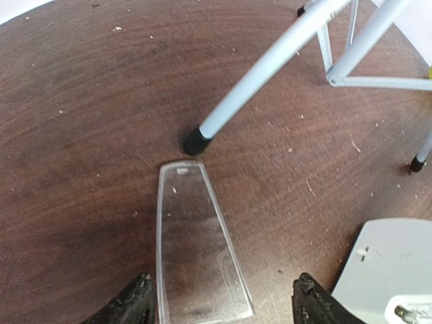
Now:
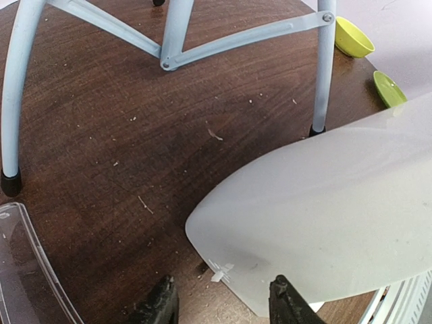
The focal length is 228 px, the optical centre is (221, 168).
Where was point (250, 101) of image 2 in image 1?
[376, 124]
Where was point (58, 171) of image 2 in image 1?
[239, 144]
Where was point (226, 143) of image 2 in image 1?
[362, 154]
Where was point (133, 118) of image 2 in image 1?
[301, 116]
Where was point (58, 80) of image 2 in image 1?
[229, 62]
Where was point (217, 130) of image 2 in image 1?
[357, 143]
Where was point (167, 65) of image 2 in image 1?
[334, 82]
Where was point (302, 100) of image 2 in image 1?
[407, 132]
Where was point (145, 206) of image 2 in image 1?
[310, 190]
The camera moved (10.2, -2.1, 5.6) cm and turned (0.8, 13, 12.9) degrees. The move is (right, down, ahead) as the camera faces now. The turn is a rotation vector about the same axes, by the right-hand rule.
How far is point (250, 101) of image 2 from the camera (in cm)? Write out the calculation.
Match in image 1: (376, 124)
Lens distortion: too large to triangulate
Depth by eye ≈ 25.3 cm
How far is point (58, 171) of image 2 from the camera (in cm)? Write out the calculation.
Match in image 1: (239, 144)
Lens distortion: too large to triangulate
Depth by eye ≈ 16.0 cm
